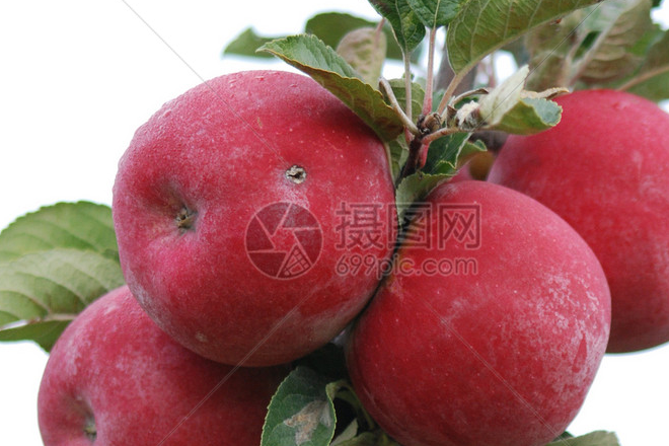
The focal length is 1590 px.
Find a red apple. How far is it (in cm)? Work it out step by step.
Position in the image: (254, 216)
Opposite edges: (223, 362), (285, 70)
Apparent size = sqrt((285 - 223)^2 + (362 - 70)^2) = 299 px
Real size: about 7.7 cm
Distance from the camera = focal length * real size / apparent size = 1590 * 7.7 / 299 = 40.9 cm
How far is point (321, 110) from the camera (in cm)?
41.8
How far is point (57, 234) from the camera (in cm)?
50.9
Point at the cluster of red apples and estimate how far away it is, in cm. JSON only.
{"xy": [398, 310], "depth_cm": 42.2}
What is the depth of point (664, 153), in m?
0.48
